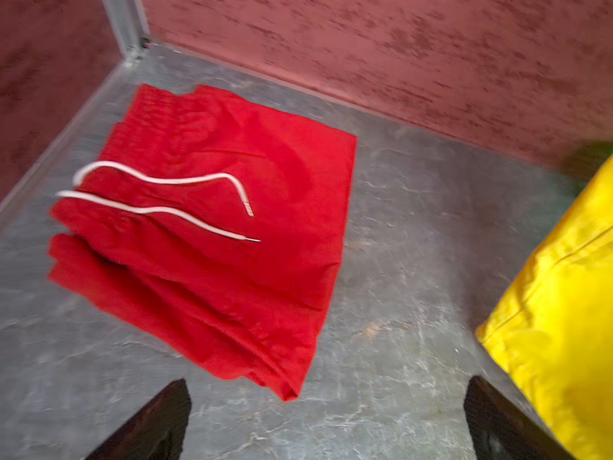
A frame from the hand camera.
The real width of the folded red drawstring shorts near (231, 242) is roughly 11.1 inches.
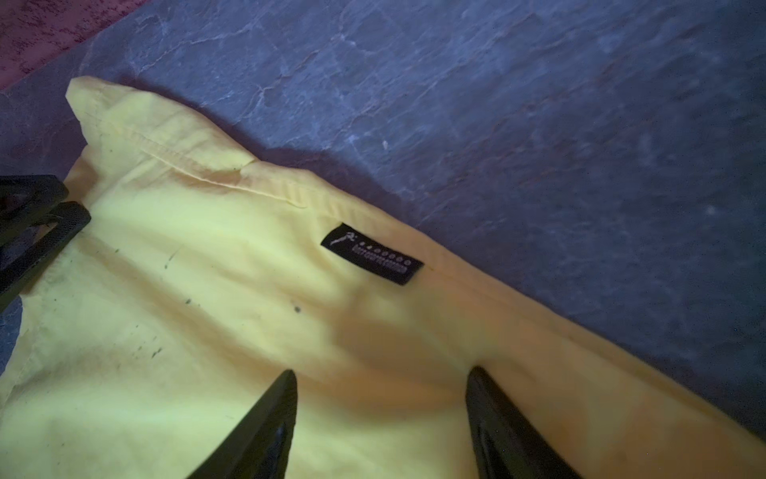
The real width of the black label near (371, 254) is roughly 0.4 inches.
